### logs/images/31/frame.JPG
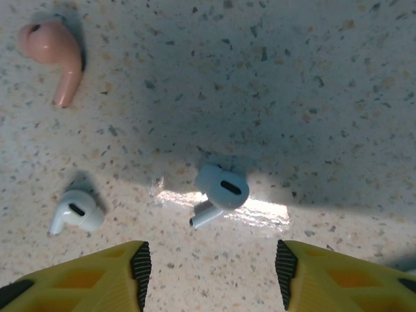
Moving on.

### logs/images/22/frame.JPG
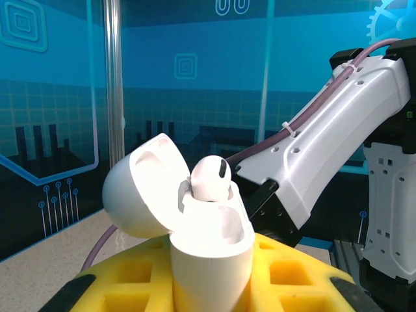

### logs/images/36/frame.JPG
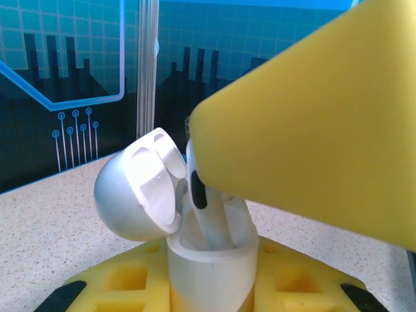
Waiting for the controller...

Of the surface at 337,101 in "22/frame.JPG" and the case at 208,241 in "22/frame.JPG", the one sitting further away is the surface at 337,101 in "22/frame.JPG".
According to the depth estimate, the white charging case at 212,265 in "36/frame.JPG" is 5.4 cm from the camera.
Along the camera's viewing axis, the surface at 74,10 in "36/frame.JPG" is 58.3 cm out.
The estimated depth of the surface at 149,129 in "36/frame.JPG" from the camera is 85.3 cm.
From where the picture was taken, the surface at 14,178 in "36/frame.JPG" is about 57.5 cm away.
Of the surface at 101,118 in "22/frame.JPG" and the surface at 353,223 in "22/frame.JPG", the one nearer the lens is the surface at 353,223 in "22/frame.JPG".
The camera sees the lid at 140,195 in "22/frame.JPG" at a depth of 5.5 cm.
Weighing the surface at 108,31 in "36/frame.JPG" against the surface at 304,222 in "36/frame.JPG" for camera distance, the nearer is the surface at 304,222 in "36/frame.JPG".
